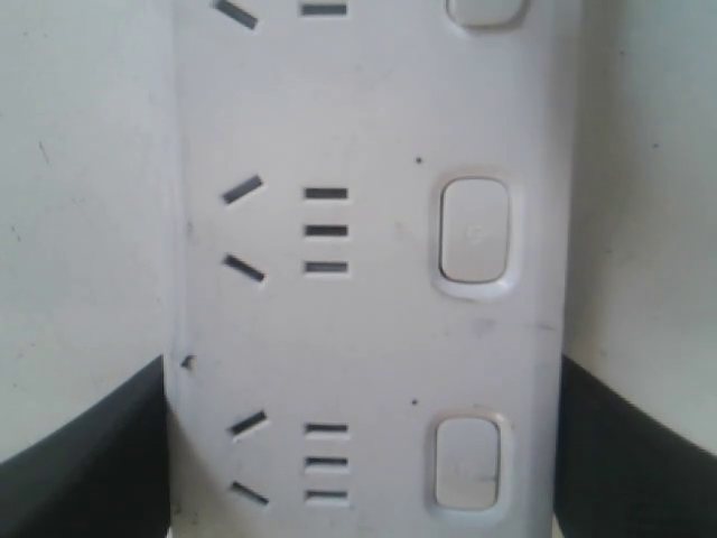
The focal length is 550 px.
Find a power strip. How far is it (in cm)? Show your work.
Pixel: (372, 221)
Endpoints: (176, 263), (563, 274)
Size in pixels = √((563 − 176)² + (274 − 263)²) = 387 px
Real size ≈ 5.6 cm
Distance from the camera = focal length × real size ÷ size in pixels = 550 × 5.6 ÷ 387 = 8.0 cm
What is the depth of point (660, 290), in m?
0.108
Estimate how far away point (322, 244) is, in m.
0.078
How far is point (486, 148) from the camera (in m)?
0.077
